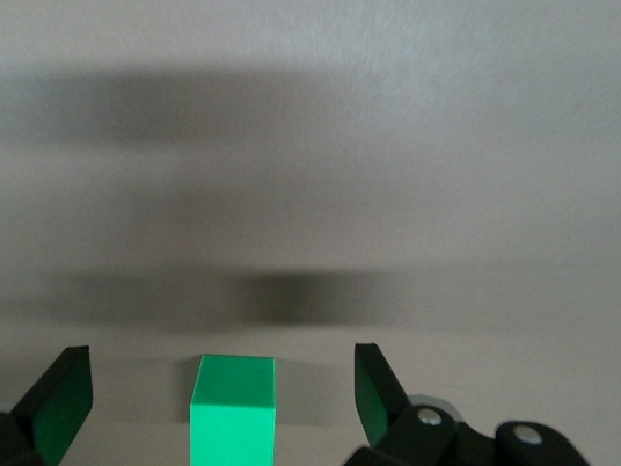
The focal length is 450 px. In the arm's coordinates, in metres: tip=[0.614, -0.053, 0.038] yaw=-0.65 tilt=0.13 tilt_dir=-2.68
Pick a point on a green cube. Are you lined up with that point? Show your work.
Green cube: pixel (235, 395)
Going straight down, the gripper lands at: (232, 303)
Offset right in the image ≈ 0.002 m
Offset up in the image ≈ -0.030 m
Image right, in the arm's axes = (cos(yaw), sin(yaw)) = (cos(-0.65), sin(-0.65)) = (0.796, -0.605)
Image up, in the arm's axes = (-sin(yaw), cos(yaw)) = (0.605, 0.796)
Move = offset right * image right + offset up * image up = 0.002 * (0.796, -0.605) + (-0.030) * (0.605, 0.796) = (-0.017, -0.025) m
Target = tip + move = (0.614, -0.053) + (-0.017, -0.025) = (0.597, -0.078) m
Distance to move = sqrt((-0.017)^2 + (-0.025)^2) = 0.030 m
Lined up (within 0.02 m)? 0.030 >= 0.02, so no
